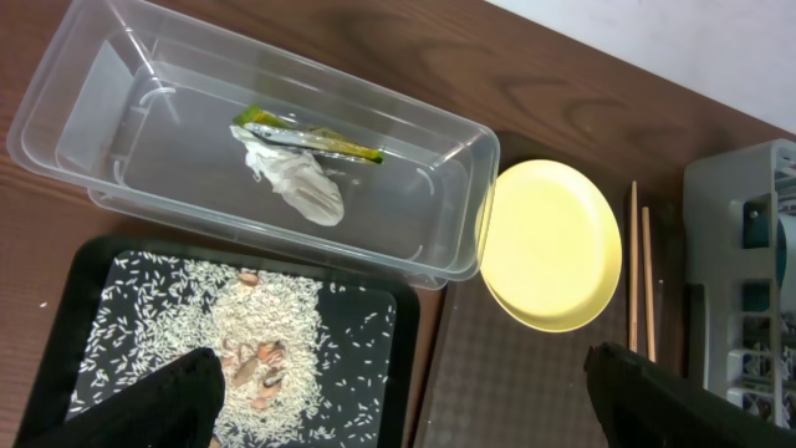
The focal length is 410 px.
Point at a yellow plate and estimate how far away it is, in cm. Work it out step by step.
Pixel: (551, 263)
Opposite edges: (539, 328), (569, 167)
Span in pixels = sqrt((569 - 539)**2 + (328 - 167)**2) = 164 px
Actual span ~ 18.5 cm
Distance from the camera = focal length * actual span / span in pixels = 410 * 18.5 / 164 = 46.2 cm
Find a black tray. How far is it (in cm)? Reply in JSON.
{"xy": [56, 378], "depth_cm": 29.9}
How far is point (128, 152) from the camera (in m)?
0.345
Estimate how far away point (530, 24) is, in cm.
50.4
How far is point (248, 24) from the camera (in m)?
0.401
